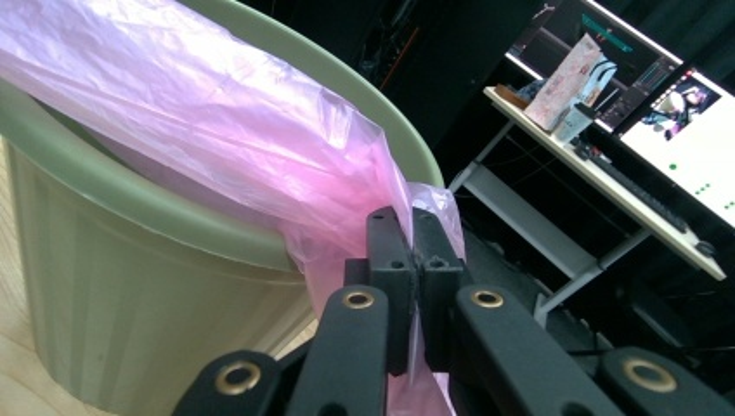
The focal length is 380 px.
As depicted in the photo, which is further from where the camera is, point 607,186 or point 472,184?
point 472,184

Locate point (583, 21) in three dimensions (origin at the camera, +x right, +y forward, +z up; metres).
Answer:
(0.864, 1.492, 0.744)

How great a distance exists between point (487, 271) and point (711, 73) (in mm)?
1226

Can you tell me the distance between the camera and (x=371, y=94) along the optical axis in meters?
0.270

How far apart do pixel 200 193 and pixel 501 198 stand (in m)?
1.906

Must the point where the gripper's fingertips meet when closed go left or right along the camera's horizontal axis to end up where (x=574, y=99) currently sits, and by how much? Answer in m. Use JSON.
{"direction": "right", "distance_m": 0.708}

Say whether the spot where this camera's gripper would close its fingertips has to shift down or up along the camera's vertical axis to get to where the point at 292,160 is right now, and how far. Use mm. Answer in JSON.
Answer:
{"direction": "up", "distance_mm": 21}

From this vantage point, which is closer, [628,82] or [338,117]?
[338,117]

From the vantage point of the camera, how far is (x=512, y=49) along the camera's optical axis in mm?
1591

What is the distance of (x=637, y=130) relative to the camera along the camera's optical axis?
154.7 centimetres

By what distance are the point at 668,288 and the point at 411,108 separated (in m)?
1.480

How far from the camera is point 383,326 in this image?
6.1cm

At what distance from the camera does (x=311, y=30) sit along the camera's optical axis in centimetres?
148.7

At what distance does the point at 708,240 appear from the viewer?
1554 mm

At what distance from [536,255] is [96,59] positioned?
7.226 ft

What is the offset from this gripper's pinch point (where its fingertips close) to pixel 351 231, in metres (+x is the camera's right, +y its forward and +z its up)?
(-0.014, 0.003, -0.001)

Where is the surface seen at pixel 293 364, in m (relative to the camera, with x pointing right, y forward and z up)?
(-0.012, 0.061, -0.026)

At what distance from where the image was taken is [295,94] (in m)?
0.125

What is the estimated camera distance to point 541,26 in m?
1.546

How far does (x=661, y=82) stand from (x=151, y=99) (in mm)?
1871

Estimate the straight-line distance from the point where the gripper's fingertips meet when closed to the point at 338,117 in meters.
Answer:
0.043

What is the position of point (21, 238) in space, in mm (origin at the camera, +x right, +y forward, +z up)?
(-144, 157, -13)

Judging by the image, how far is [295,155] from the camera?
0.382ft

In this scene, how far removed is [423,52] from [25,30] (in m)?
1.860

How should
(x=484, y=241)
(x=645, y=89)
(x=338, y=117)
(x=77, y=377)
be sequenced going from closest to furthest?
(x=338, y=117) < (x=77, y=377) < (x=645, y=89) < (x=484, y=241)

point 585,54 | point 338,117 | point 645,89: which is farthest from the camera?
point 645,89

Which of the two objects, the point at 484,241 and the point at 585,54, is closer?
the point at 585,54
